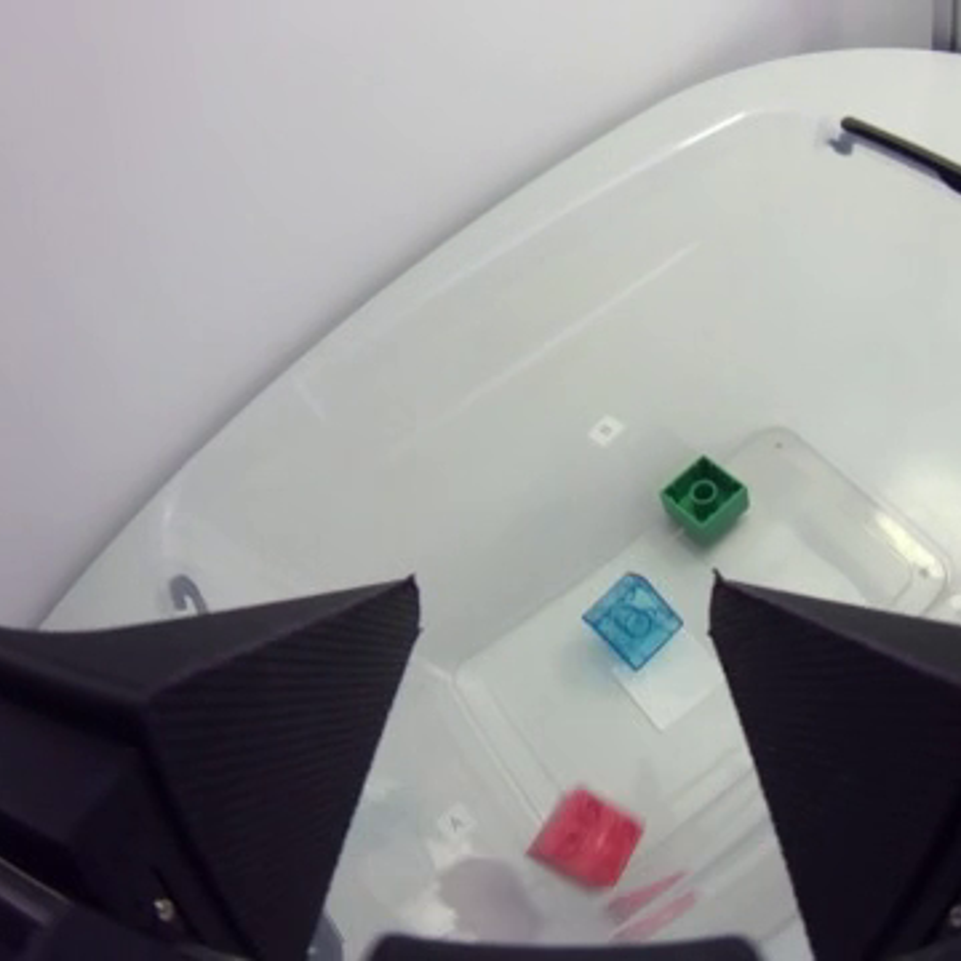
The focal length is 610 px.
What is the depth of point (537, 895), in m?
0.22
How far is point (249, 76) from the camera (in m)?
0.34
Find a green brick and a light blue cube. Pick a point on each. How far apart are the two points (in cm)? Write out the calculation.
Green brick: pixel (703, 497), depth: about 29.6 cm
Light blue cube: pixel (631, 617), depth: about 27.1 cm
Gap in the image plane: about 6.6 cm
Depth gap = 29.6 - 27.1 = 2.5 cm
Straight-line distance = sqrt(gap in the image plane^2 + depth gap^2) = sqrt(6.6^2 + 2.5^2) = 7.1 cm
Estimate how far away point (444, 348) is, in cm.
19.3
